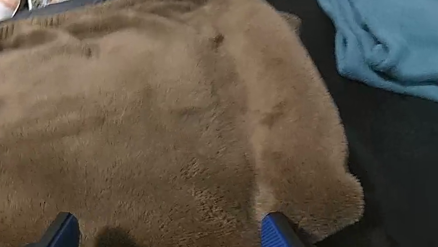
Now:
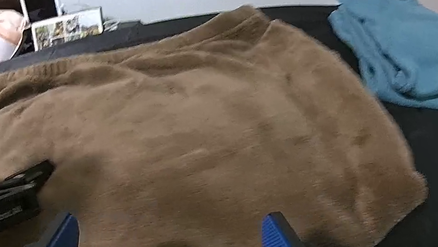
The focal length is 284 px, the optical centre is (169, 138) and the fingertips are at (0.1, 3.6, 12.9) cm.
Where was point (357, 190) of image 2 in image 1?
[255, 189]
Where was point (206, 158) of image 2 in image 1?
[76, 123]
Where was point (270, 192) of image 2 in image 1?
[130, 170]
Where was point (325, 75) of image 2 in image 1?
[255, 37]
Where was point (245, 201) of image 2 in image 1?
[97, 176]
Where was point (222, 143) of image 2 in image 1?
[97, 109]
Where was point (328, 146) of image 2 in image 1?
[230, 123]
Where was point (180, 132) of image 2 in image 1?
[67, 96]
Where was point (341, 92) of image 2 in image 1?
[265, 56]
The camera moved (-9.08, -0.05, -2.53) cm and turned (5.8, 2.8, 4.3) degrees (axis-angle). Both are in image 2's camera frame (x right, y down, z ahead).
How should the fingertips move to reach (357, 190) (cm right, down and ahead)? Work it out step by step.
Match in image 1: (255, 189)
Lens distortion: too large to triangulate
Estimated depth ~ 16.2 cm
Right of the camera ~ 12.9 cm
Down from the camera ~ 3.6 cm
Offset = (right, down, depth) - fingertips = (12.9, 3.6, 16.2) - (0.1, 3.6, 12.9) = (12.8, 0.0, 3.3) cm
Between the fingers? no
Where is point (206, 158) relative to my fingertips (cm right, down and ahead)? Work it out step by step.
Match in image 1: (76, 123)
Lens distortion: small
Corrected for the turn = (76, 123) rotated by (-5.8, -2.8, -4.3) degrees = (60, 159)
Disparity in x = 60 - 206 = -146 px
Pixels from centre = 60 - 169 = -109 px
Depth = (focal length * move right - pixels from centre * move ahead) / disparity = (284 * (-9.08) - (-109) * (-2.53)) / (-146) = (-2578.72 - 275.77) / (-146) = -2854.49 / (-146) = 19.6 cm
Right of the camera = (x - centre x) * depth / focal length = (206 - 169) * 19.6 / 284 = 2.6 cm
Down from the camera = (y - centre y) * depth / focal length = (158 - 138) * 19.6 / 284 = 1.4 cm
Offset = (right, down, depth) - fingertips = (2.6, 1.4, 19.6) - (0.1, 3.6, 12.9) = (2.5, -2.2, 6.7) cm
Between the fingers? no
